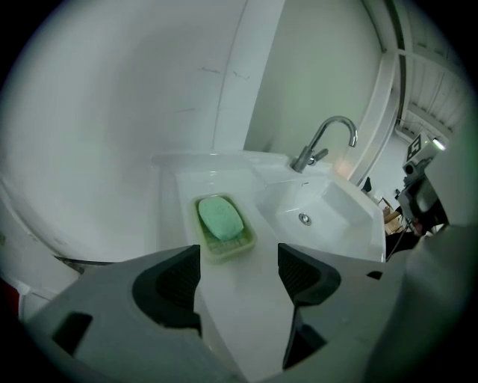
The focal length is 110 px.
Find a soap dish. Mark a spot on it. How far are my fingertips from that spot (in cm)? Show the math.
Where the fingertips would meet: pixel (247, 243), depth ≈ 11.0 cm
Soap dish: pixel (216, 250), depth ≈ 13.9 cm
Forward = object depth - fingertip depth = 13.9 - 11.0 = 2.9 cm
Right of the fingertips ≈ -3.8 cm
Down from the fingertips ≈ 2.6 cm
Total distance = √(forward² + right² + down²) = √(2.9² + (-3.8)² + 2.6²) = 5.4 cm
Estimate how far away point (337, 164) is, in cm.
110.0
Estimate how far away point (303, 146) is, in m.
0.644
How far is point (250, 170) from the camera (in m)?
0.352
